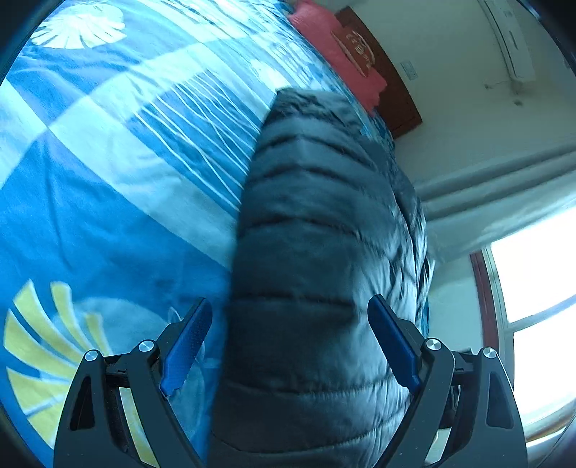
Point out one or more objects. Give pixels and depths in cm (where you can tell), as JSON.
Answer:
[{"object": "folded jacket", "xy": [317, 252], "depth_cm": 12.2}, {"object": "red pillow", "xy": [335, 54], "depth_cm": 87.5}, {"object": "bed", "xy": [90, 216]}]

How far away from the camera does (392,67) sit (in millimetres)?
1139

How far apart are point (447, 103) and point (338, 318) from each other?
6.884 feet

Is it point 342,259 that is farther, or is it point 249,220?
point 249,220

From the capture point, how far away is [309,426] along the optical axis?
8.0 centimetres

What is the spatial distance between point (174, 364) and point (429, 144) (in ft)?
5.824

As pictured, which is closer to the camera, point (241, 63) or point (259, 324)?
point (259, 324)

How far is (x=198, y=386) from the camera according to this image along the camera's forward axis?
10.8 centimetres

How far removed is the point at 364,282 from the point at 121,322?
141 mm

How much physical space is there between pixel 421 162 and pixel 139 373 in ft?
5.348

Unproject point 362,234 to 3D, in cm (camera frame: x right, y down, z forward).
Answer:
(4.6, -0.4, 13.8)

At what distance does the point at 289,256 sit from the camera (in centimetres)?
12.1

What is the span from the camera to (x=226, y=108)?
192 millimetres

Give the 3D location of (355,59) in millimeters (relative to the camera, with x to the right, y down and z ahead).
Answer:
(378, -1061, 923)

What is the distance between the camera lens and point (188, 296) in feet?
0.408

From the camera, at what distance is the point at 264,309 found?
0.359ft

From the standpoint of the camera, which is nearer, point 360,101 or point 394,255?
point 394,255

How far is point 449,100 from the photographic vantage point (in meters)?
1.204
